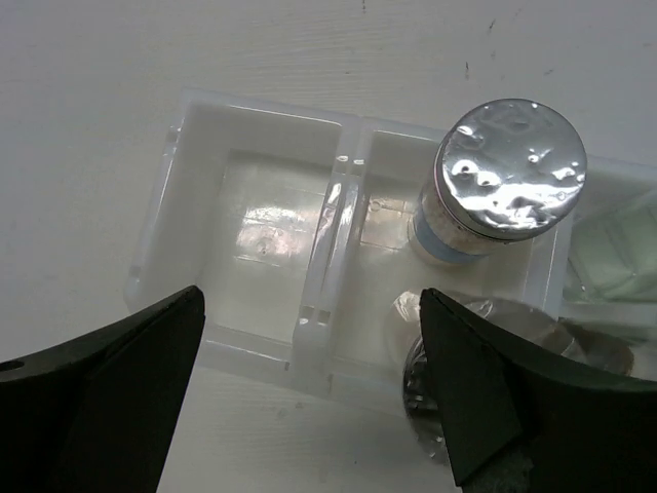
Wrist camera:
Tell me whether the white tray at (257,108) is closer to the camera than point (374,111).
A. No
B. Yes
B. Yes
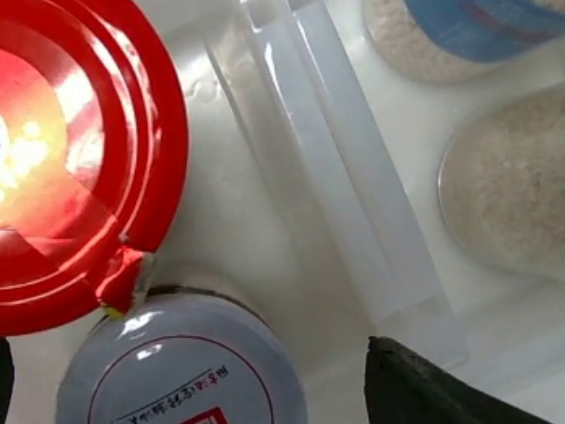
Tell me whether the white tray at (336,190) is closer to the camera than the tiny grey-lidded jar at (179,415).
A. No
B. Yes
A. No
